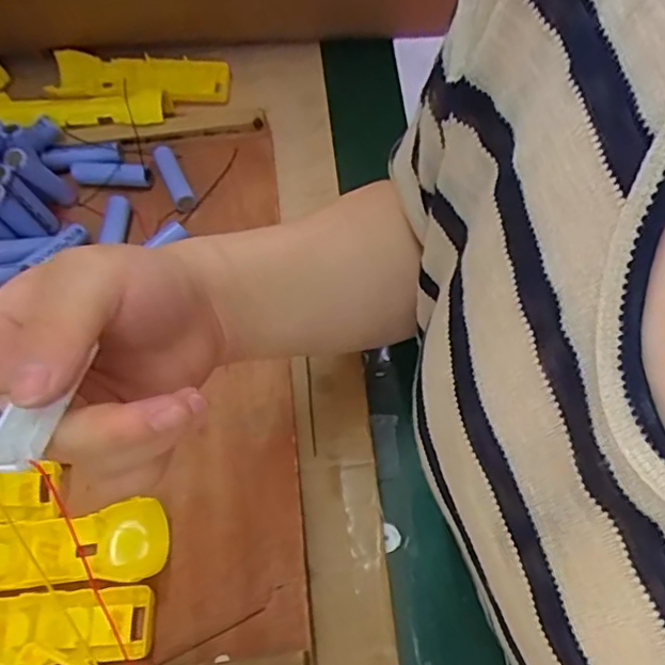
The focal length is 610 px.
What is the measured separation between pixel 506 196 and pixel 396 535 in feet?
0.851

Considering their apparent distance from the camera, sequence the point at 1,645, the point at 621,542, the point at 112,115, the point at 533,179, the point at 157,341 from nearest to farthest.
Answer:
the point at 621,542 → the point at 533,179 → the point at 157,341 → the point at 1,645 → the point at 112,115

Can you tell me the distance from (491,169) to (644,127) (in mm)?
80

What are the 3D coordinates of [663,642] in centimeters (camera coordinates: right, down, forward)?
(10.5, 9.8, 17.6)

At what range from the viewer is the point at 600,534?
0.646ft

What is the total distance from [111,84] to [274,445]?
40.0cm

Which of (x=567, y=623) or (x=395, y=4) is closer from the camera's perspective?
(x=567, y=623)

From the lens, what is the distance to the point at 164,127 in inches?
22.80

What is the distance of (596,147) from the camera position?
0.661 ft

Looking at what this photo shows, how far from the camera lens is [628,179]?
190 millimetres

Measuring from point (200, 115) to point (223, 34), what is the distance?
96mm

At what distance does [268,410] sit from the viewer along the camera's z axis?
0.447m

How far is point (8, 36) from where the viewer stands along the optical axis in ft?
2.097

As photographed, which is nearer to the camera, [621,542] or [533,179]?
[621,542]

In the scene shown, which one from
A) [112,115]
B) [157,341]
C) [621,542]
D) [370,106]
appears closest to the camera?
[621,542]

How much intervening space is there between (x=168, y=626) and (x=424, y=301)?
25.5 centimetres

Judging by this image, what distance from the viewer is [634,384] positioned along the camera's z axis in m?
0.186

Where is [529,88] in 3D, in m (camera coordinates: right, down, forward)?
(0.075, -0.091, 0.235)

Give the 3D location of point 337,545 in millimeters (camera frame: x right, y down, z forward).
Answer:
(4, 147, 409)

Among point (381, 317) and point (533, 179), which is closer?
point (533, 179)

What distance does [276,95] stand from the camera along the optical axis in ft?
2.017

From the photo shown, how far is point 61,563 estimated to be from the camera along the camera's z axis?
0.395 meters

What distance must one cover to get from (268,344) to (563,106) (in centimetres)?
18.3
